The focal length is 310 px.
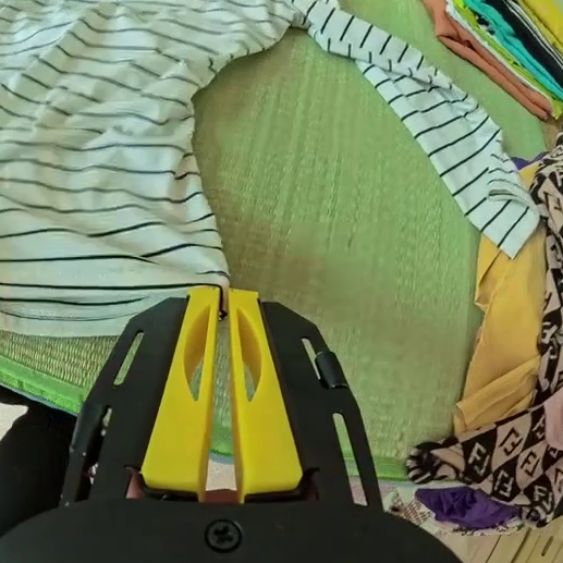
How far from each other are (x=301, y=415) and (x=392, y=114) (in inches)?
13.55

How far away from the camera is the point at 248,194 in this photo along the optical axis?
0.258 meters

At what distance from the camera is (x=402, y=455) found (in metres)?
0.237

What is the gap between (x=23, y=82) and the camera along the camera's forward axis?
0.677 ft

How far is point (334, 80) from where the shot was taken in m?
0.304

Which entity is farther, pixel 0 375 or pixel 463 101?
pixel 463 101

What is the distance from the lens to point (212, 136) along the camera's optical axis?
0.858 feet

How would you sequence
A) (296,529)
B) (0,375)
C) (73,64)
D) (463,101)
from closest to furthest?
(296,529)
(0,375)
(73,64)
(463,101)

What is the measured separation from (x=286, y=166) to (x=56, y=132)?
0.221 metres

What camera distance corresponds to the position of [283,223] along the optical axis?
0.852ft

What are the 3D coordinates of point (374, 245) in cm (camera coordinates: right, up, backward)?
(8.4, 3.2, -27.3)

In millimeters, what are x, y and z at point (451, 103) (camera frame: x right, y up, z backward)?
(221, 218, -323)

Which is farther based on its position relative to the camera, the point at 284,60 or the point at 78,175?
the point at 284,60

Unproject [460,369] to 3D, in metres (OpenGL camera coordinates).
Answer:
(0.176, -0.081, -0.267)

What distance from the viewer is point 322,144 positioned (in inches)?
11.15

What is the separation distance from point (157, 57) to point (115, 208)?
17.3cm

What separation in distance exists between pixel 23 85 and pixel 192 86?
0.624 feet

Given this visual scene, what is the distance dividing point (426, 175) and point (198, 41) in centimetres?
27.7

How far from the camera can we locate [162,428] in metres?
0.063

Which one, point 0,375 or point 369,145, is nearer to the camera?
point 0,375

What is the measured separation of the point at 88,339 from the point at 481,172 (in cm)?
43.9

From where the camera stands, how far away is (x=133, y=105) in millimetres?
234

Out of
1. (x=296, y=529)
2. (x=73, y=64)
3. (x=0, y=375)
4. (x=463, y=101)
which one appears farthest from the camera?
(x=463, y=101)
